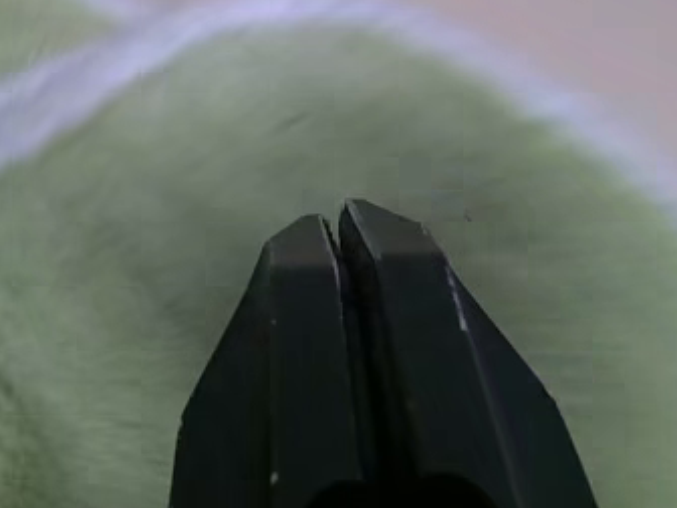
dist point (289, 271) to point (190, 85) (centimeters): 6
further back: point (180, 498) or point (77, 170): point (77, 170)
depth at point (190, 85) (centimeters): 12
point (418, 438) depth (centimeters): 6
range to point (29, 257) (centimeters): 10
camera depth of point (289, 271) (centimeters): 8
dist point (77, 170) to point (180, 498) (centimeters): 6
